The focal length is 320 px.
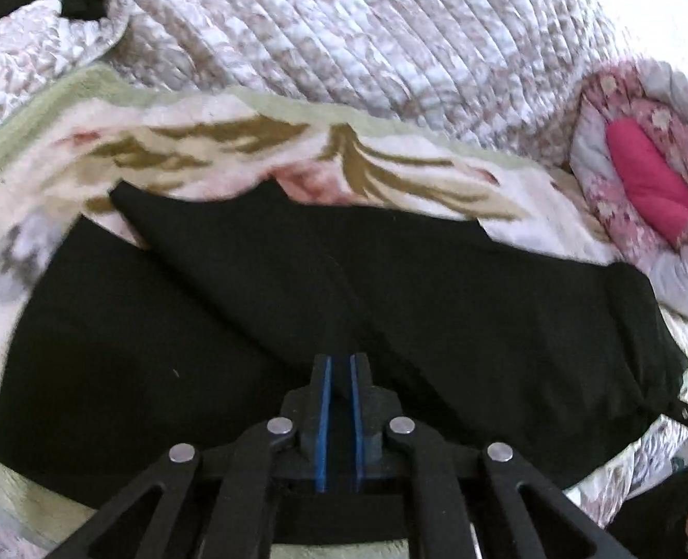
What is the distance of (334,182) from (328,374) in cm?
21.3

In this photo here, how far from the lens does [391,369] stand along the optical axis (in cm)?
16.4

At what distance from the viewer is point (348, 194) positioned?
276 millimetres

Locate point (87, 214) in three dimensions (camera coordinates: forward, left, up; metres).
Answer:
(0.158, 0.171, 0.043)

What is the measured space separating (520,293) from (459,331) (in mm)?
75

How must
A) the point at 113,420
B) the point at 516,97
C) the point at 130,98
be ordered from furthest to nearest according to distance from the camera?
the point at 516,97 > the point at 130,98 > the point at 113,420

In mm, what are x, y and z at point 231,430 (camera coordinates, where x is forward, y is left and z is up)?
(122, 49, -66)

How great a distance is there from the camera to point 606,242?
15.60 inches

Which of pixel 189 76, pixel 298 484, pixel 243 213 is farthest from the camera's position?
pixel 189 76

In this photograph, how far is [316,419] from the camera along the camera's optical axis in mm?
82

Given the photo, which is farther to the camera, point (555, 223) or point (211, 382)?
point (555, 223)

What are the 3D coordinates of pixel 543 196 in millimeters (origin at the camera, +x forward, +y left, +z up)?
(395, -297, 123)

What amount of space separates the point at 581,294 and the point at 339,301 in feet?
0.79

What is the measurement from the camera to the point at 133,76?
331 millimetres

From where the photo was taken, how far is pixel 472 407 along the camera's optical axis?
160mm

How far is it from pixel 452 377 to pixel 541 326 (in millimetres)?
98

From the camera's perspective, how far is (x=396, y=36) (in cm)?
36.7

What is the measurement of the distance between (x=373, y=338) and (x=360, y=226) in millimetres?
87

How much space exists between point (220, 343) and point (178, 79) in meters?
0.42

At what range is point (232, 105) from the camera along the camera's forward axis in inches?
11.88

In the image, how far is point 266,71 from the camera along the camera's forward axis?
37.5 centimetres

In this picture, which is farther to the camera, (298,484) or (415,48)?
(415,48)

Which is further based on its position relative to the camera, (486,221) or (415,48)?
(415,48)
